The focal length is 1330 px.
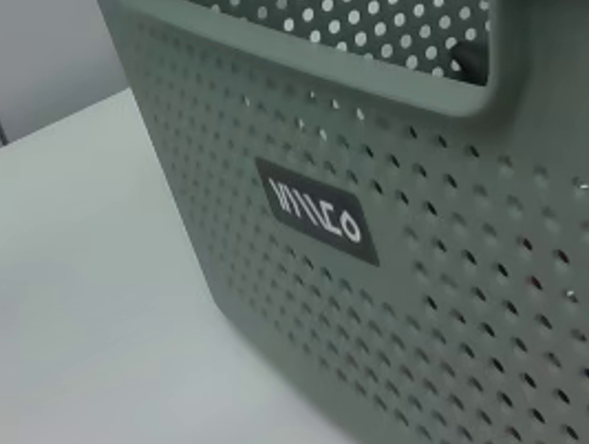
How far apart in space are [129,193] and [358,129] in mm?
349

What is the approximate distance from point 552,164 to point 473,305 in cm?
6.4

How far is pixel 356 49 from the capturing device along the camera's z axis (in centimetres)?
56.3

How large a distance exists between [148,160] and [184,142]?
0.801ft

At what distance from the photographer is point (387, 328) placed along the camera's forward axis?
1.210 feet

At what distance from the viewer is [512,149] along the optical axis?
0.899 feet

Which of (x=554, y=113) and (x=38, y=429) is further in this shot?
(x=38, y=429)

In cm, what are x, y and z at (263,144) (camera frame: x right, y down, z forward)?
(-0.9, -2.2, 37.9)

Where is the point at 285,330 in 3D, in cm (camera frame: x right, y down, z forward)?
(-0.3, 3.6, 44.8)

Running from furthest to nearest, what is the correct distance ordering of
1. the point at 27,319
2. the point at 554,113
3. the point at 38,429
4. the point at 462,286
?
the point at 27,319 → the point at 38,429 → the point at 462,286 → the point at 554,113

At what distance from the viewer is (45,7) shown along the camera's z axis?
0.786m

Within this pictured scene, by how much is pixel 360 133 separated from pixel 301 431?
0.551ft

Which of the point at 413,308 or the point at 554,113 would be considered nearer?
the point at 554,113

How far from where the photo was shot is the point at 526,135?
26.8cm

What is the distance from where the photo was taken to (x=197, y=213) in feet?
1.562

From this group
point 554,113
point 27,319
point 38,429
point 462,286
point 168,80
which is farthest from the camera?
point 27,319

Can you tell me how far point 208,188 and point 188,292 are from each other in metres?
0.120

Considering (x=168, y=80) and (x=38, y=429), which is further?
(x=38, y=429)

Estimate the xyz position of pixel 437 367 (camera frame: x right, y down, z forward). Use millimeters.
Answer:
(37, 37, 354)

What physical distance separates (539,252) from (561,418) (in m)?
0.049

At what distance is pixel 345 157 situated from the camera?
0.337 meters

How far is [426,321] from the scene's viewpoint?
0.345 meters

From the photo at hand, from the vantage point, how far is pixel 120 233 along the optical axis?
625mm
